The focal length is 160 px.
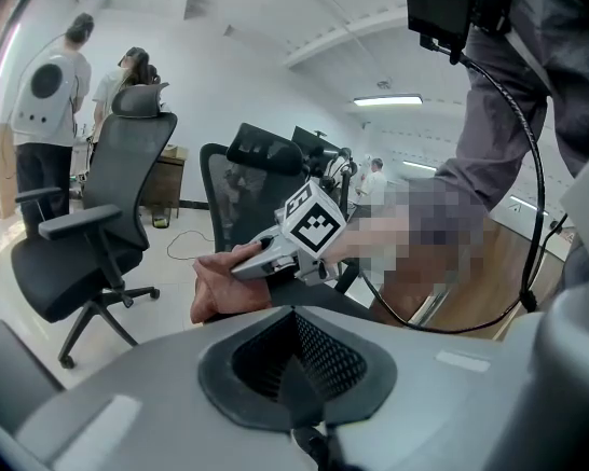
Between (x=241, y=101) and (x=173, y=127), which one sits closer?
(x=173, y=127)

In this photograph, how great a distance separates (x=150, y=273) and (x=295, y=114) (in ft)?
9.925

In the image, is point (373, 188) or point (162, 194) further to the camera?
point (373, 188)

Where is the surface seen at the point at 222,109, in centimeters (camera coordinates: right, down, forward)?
(-102.6, -179.0, 183.3)

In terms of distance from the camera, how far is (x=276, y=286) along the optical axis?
2.241 ft

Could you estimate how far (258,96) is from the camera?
2.001 meters

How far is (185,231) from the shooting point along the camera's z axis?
1636mm

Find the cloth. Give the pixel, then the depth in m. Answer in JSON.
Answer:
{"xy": [223, 285], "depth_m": 0.251}

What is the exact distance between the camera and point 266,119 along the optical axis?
7.331 ft

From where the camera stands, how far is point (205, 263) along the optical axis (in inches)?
9.96

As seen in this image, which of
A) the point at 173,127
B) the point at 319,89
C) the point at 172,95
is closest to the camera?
the point at 173,127

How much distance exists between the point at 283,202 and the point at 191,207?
219.8 cm

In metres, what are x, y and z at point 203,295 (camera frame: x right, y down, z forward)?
(-0.149, 0.101, 0.240)

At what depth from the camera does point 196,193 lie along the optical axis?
2221 millimetres

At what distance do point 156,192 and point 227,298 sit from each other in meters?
2.074

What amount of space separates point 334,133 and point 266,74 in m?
1.788

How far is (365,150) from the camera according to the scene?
3.795 meters

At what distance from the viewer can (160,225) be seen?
4.895ft
